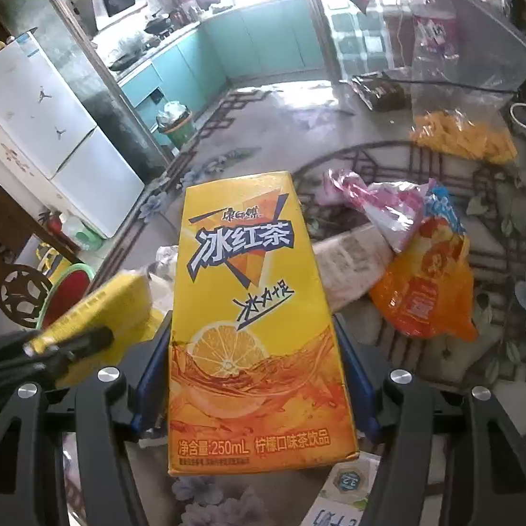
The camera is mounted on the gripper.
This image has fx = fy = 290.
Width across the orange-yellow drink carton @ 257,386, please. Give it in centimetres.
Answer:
5.6 centimetres.
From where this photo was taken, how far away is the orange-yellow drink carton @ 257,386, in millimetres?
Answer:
83 millimetres.
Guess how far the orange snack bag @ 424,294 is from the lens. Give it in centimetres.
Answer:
21.2 centimetres.
